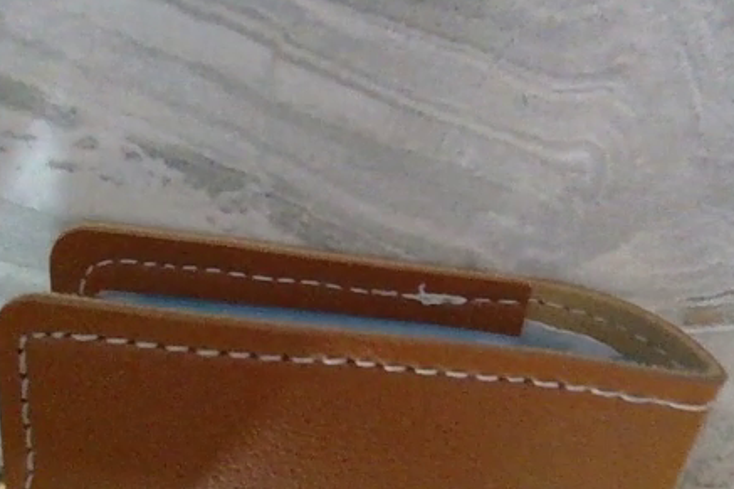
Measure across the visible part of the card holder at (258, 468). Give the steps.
Real span: about 7.4 cm
Opposite edges: (4, 468), (681, 468)
Span in the image = 681 - 4 = 677 px
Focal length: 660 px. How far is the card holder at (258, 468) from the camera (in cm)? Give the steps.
Distance = focal length * real span / span in the image = 660 * 7.4 / 677 = 7.2 cm
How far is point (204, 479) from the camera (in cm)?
7.1
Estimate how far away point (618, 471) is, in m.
0.07
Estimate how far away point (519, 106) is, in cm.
7.3
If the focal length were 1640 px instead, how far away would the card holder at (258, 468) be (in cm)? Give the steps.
Distance = focal length * real span / span in the image = 1640 * 7.4 / 677 = 17.9 cm
